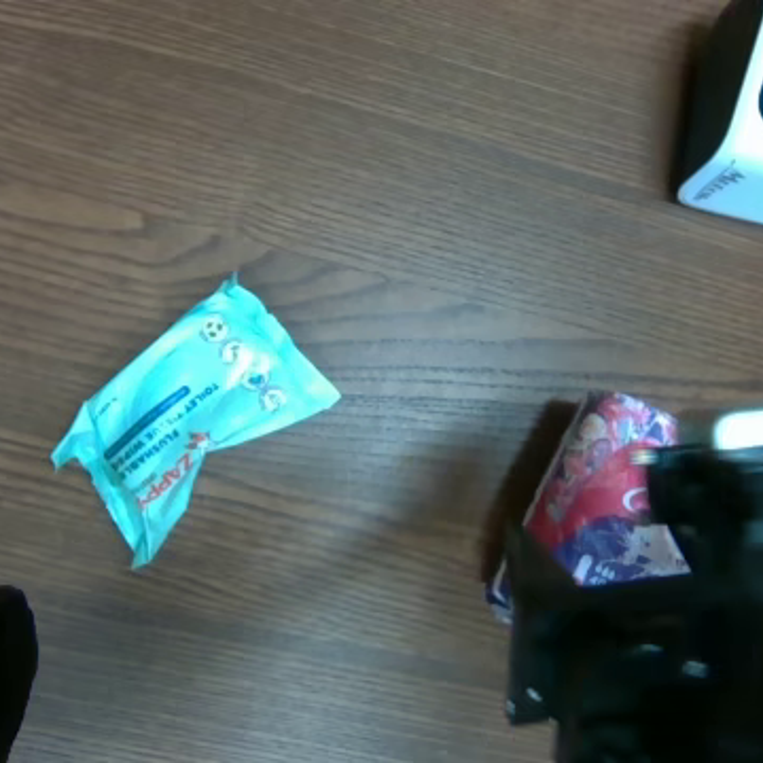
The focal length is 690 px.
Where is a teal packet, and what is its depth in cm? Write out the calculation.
Position in the image: (221, 382)
Opposite edges: (100, 495), (287, 335)
Span in the image = √((287 − 100)² + (495 − 335)²) = 246 px
Real span ≈ 11.8 cm
Depth = focal length × real span ÷ span in the image = 690 × 11.8 ÷ 246 = 33.1 cm
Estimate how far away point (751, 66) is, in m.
0.343
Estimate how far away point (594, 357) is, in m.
0.391
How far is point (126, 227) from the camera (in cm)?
35.3
